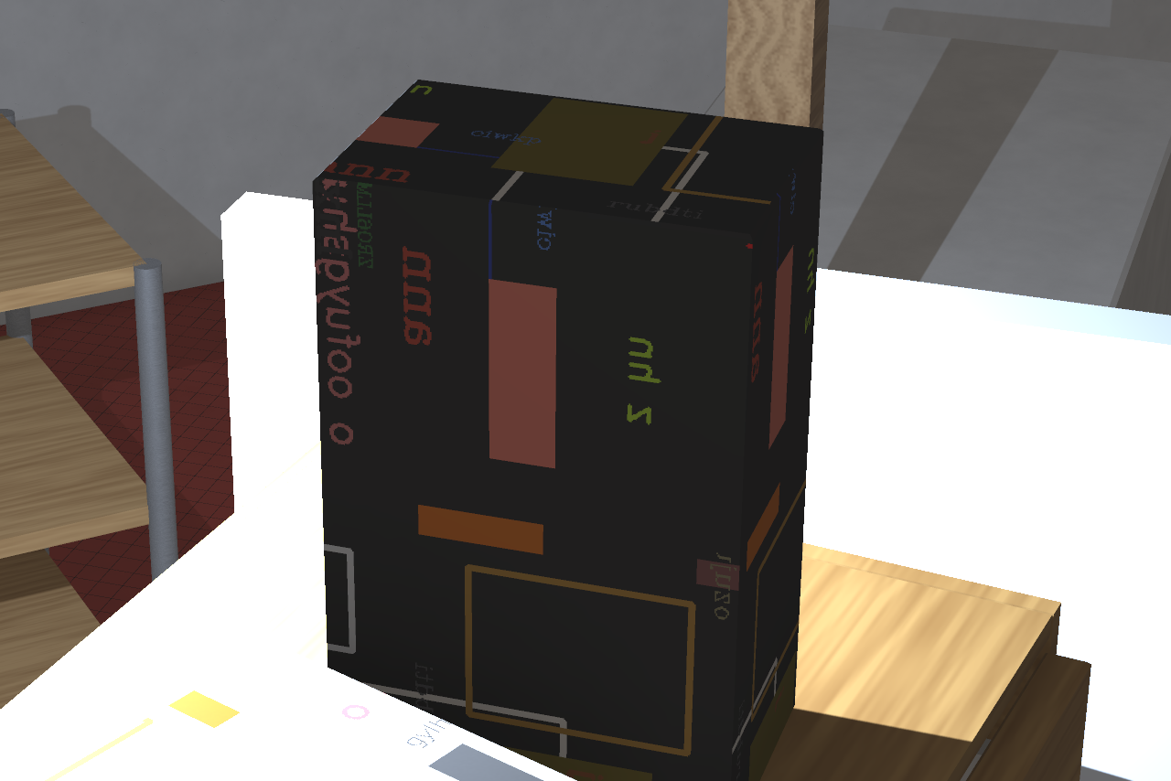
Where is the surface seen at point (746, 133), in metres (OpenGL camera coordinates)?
(0.034, 0.055, -0.637)

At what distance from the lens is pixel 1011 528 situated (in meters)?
0.883

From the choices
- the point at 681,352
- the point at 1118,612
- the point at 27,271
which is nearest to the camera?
the point at 681,352

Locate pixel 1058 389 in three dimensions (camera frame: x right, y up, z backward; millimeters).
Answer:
(136, 0, -859)

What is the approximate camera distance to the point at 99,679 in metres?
0.714

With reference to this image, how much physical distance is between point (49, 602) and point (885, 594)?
4.393 ft

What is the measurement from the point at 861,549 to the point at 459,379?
304mm

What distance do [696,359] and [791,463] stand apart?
2.55 inches

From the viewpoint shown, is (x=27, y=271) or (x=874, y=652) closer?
(x=874, y=652)

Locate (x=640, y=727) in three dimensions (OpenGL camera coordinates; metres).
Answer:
(0.012, -0.073, -0.646)

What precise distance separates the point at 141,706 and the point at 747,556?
16.3 centimetres

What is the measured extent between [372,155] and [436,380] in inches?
1.94

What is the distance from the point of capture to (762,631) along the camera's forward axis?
65.5 cm

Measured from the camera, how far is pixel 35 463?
6.089ft

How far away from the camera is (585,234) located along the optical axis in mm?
599

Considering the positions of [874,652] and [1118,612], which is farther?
[1118,612]

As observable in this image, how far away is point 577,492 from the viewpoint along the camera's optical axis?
625mm

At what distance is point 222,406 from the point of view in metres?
3.367

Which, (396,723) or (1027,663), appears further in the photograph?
(1027,663)

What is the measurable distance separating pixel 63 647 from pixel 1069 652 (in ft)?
3.867

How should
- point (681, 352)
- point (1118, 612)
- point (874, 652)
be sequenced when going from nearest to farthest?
point (681, 352)
point (874, 652)
point (1118, 612)

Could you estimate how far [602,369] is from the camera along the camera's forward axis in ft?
2.004

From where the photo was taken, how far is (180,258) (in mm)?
3631
